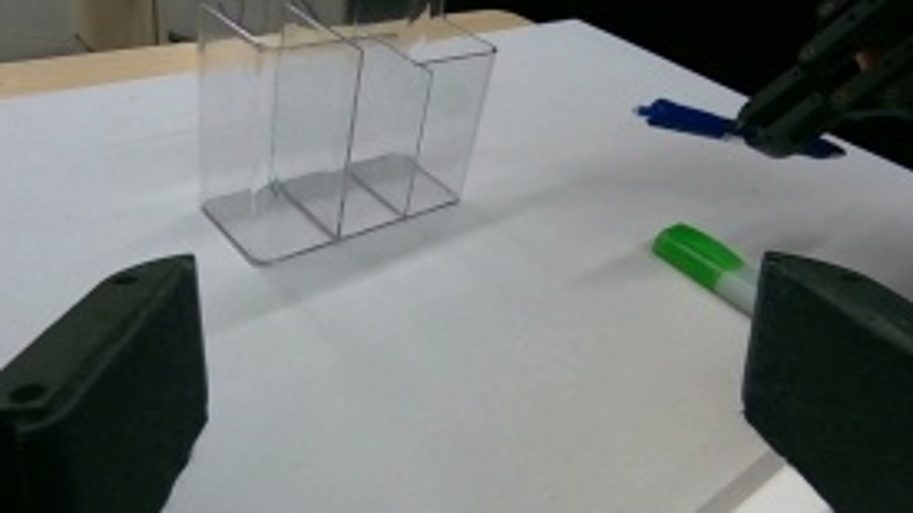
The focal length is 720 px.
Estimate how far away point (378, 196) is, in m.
0.34
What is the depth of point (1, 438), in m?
0.06
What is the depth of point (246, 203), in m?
0.31
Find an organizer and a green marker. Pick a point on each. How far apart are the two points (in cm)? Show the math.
Organizer: pixel (345, 77), depth ≈ 28.7 cm
Green marker: pixel (699, 256), depth ≈ 35.9 cm
Offset across the image ≈ 18.5 cm
Depth offset = 35.9 - 28.7 = 7.2 cm
Distance = sqrt(offset across the image^2 + depth offset^2) = sqrt(18.5^2 + 7.2^2) = 19.9 cm
